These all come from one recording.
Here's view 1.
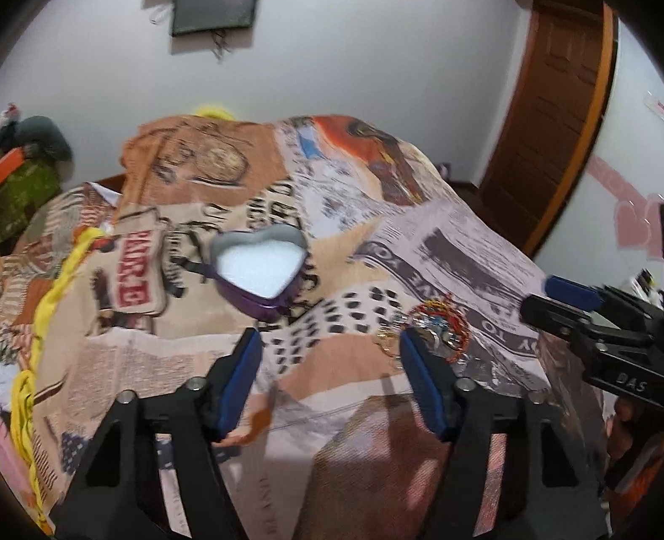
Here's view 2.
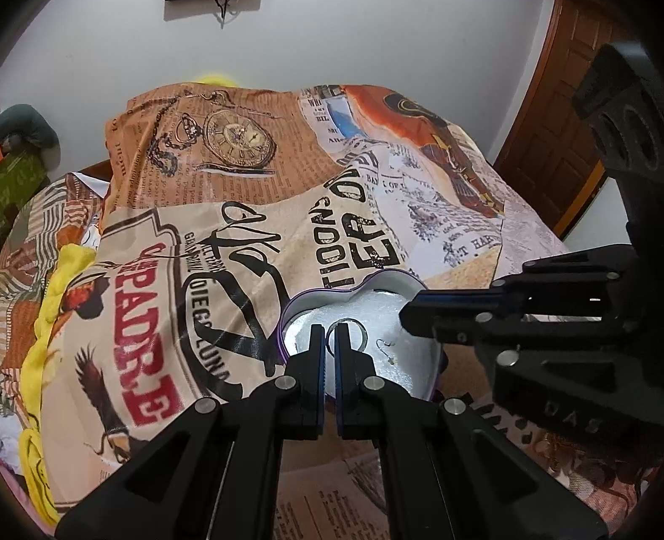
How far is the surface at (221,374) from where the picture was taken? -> Around 143 millimeters
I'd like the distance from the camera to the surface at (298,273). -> Around 190 millimeters
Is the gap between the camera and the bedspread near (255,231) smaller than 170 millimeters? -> No
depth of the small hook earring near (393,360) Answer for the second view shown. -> Around 143 millimeters
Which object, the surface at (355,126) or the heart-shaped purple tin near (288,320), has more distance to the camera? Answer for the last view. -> The surface at (355,126)
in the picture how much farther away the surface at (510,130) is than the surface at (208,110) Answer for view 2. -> Around 1134 millimeters
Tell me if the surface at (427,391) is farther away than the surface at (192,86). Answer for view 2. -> No
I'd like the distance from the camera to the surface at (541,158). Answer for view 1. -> Around 1246 millimeters
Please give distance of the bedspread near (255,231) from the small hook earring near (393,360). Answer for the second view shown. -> Around 185 millimeters
